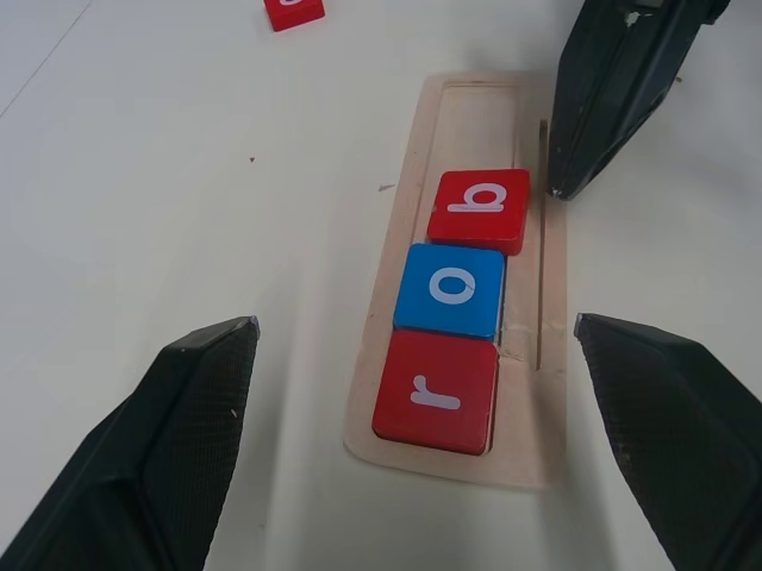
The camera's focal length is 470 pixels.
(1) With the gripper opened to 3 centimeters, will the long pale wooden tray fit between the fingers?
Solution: no
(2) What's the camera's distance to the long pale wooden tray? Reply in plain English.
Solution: It's 18.5 centimeters away.
